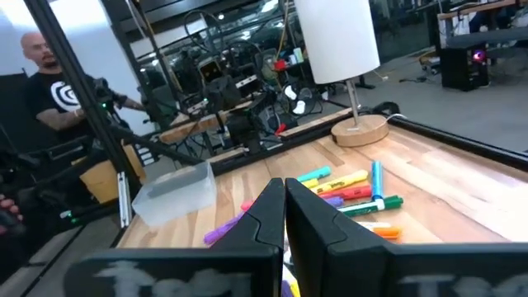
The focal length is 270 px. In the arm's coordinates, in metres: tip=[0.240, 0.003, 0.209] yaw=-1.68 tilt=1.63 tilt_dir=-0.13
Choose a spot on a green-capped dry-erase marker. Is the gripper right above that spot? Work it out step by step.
Green-capped dry-erase marker: at (389, 203)
Going straight down, the gripper lands: below the picture
Offset right in the picture ≈ 0.119 m
Offset up in the picture ≈ 0.267 m
Picture right, in the arm's axes = (cos(yaw), sin(yaw)) = (cos(-1.68), sin(-1.68)) = (-0.109, -0.994)
Picture up, in the arm's axes = (-sin(yaw), cos(yaw)) = (0.994, -0.109)
Move = offset right × picture right + offset up × picture up = 0.119 × (-0.109, -0.994) + 0.267 × (0.994, -0.109) = (0.252, -0.147) m
New position = tip + move = (0.240, 0.003) + (0.252, -0.147) = (0.492, -0.144) m
Length of the move = √(0.252² + (-0.147)²) = 0.292 m
Lined up (within 0.02 m)? 0.292 ≥ 0.02, so no
